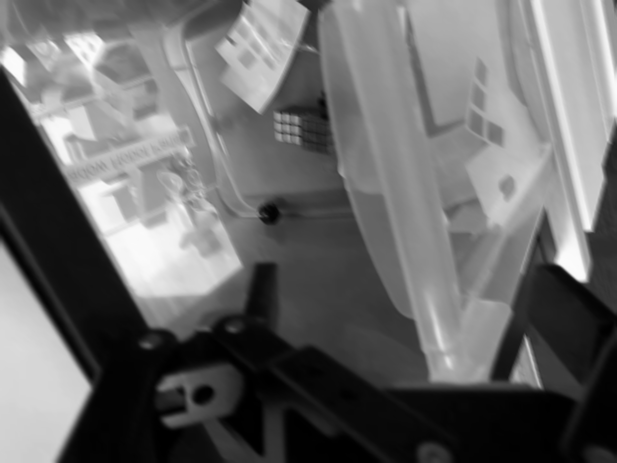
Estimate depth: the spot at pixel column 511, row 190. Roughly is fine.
about 309 millimeters
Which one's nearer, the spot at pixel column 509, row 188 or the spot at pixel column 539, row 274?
the spot at pixel column 539, row 274
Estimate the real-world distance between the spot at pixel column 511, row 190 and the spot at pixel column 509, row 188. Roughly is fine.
about 2 millimeters
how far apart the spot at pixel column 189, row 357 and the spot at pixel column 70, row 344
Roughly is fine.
about 29 millimeters
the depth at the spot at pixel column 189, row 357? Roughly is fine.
about 111 millimeters
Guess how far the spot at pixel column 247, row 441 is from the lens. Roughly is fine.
about 108 millimeters
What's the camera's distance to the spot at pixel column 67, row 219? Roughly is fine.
about 113 millimeters
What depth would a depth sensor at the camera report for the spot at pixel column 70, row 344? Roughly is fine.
about 113 millimeters
